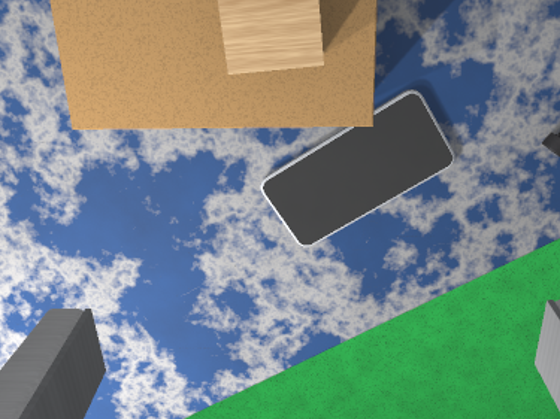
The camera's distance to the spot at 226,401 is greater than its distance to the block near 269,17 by 123.9 cm.
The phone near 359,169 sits 43.4 cm from the camera.
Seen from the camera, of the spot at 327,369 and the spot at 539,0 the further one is the spot at 327,369.
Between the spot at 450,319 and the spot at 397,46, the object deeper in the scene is the spot at 450,319.
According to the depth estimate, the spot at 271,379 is 148.8 cm from the camera.
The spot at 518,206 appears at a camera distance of 44.6 cm.
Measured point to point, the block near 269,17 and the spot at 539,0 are 22.1 cm apart.
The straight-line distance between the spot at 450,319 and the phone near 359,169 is 107.0 cm.
